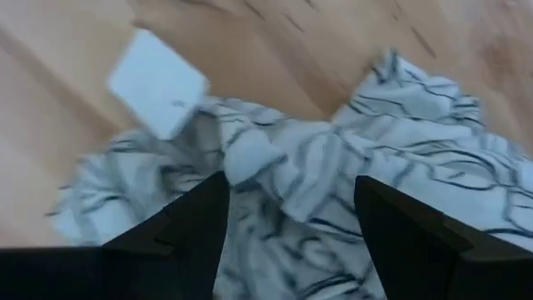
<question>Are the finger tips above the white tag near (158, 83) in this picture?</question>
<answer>no</answer>
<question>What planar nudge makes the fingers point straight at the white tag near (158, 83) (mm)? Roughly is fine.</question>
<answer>left 59, then up 30</answer>
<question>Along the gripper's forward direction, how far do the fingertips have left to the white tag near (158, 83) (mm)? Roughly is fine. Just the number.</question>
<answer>40</answer>
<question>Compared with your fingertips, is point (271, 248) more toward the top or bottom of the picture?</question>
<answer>bottom</answer>
